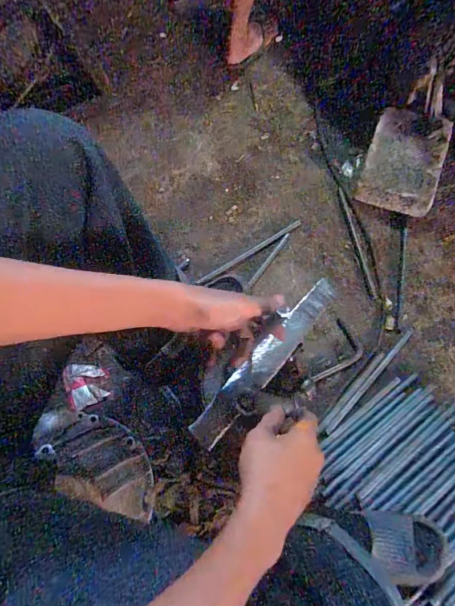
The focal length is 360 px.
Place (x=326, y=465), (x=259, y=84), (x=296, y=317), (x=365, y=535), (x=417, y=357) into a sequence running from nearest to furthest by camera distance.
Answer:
(x=296, y=317) → (x=365, y=535) → (x=326, y=465) → (x=417, y=357) → (x=259, y=84)

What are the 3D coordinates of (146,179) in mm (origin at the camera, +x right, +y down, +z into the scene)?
(-237, -360, 1042)

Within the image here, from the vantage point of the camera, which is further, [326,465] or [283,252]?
[283,252]

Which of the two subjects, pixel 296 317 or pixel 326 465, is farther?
pixel 326 465

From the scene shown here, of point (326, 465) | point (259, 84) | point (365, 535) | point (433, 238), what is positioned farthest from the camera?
point (259, 84)

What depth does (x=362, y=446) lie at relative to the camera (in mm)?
777

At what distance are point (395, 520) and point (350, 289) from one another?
520 millimetres

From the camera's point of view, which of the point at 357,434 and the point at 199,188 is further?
the point at 199,188

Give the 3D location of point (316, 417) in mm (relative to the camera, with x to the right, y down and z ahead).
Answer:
(203, 260, 810)

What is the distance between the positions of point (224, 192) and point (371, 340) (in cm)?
58.3

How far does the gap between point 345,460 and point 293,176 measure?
78.7cm

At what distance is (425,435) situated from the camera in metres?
0.785

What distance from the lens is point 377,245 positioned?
0.970 m

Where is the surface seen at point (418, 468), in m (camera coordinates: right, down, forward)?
(0.404, 0.349, 0.747)

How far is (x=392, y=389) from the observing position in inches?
33.02

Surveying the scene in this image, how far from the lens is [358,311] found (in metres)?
0.911

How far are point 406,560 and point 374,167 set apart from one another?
903 millimetres

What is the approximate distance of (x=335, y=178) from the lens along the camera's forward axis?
105.0 centimetres

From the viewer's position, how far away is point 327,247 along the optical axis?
0.964 m

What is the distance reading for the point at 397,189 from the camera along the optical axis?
0.949m

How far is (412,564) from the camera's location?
62.0 centimetres

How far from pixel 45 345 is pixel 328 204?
0.863 meters

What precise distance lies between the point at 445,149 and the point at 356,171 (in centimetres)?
22.5
